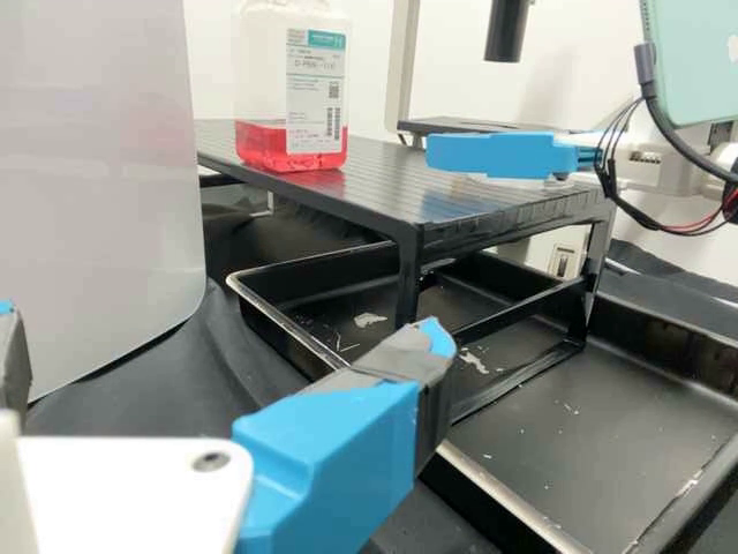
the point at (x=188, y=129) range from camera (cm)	41
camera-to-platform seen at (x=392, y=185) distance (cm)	37
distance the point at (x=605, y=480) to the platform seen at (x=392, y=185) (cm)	23
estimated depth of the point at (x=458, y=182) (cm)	39
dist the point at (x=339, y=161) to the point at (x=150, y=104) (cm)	14
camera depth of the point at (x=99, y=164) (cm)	35
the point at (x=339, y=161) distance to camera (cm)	42
